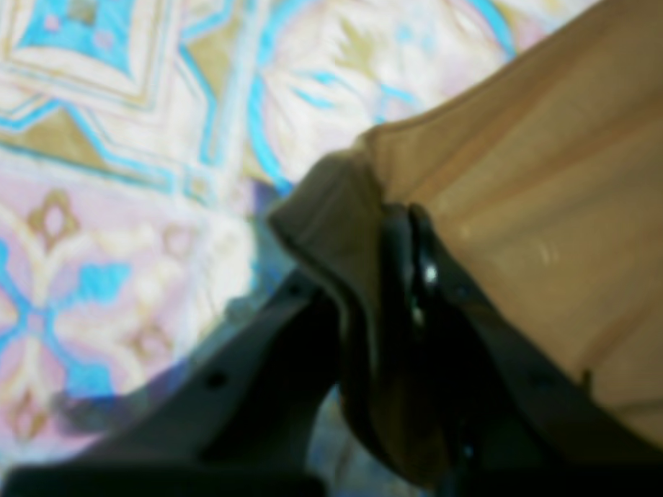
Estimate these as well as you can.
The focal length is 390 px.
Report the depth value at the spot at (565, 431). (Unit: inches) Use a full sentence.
From the viewpoint of this photo, the spot at (565, 431) is 2.0 in away.
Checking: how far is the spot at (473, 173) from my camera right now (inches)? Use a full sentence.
The spot at (473, 173) appears at a camera distance of 4.5 in.
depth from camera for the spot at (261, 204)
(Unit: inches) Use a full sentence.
Looking through the camera, the spot at (261, 204) is about 4.9 in away.
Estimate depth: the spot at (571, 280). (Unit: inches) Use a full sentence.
The camera sees the spot at (571, 280) at a depth of 4.8 in.
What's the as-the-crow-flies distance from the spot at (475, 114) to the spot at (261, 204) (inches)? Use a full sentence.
A straight line from the spot at (475, 114) to the spot at (261, 204) would be 2.7 in long.
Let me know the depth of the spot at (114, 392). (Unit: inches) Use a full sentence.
The camera is separated from the spot at (114, 392) by 5.3 in.
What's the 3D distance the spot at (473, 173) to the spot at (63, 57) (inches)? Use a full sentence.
A string stretched from the spot at (473, 173) to the spot at (63, 57) would measure 4.6 in.
